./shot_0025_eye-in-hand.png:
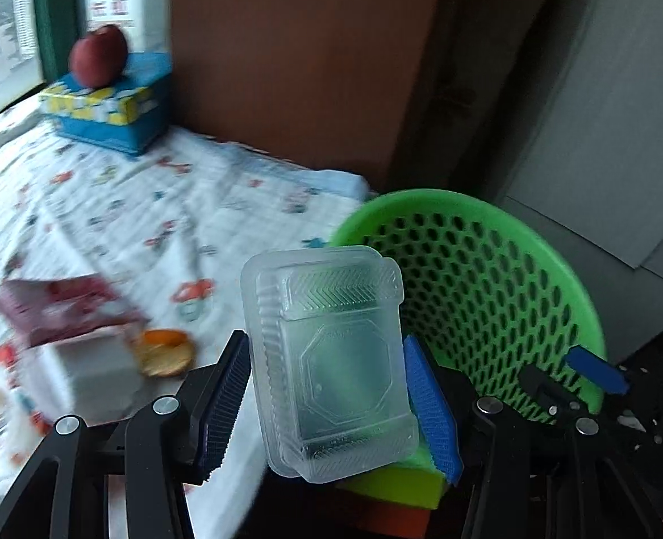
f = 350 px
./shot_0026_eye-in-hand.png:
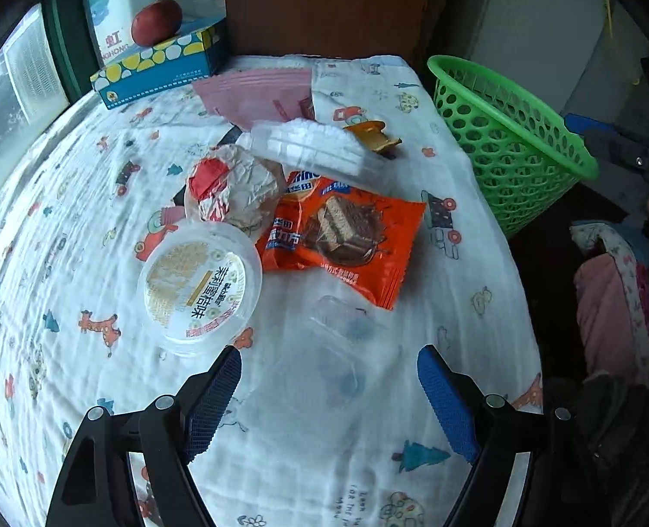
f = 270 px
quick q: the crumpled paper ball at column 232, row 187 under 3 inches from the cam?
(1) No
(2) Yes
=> 1
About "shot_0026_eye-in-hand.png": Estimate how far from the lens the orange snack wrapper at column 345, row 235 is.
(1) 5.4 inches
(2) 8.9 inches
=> 1
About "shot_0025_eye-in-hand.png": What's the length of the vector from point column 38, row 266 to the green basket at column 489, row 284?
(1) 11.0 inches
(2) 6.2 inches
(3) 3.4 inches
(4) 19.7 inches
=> 4
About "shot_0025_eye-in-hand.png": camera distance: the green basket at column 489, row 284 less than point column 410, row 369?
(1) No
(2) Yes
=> 1
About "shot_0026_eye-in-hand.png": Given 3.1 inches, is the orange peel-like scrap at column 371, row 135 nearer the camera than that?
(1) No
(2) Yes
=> 1
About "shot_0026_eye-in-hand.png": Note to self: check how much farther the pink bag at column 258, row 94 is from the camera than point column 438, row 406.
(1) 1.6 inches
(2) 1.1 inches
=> 2
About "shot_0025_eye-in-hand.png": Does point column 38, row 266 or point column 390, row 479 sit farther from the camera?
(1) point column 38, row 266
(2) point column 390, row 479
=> 2
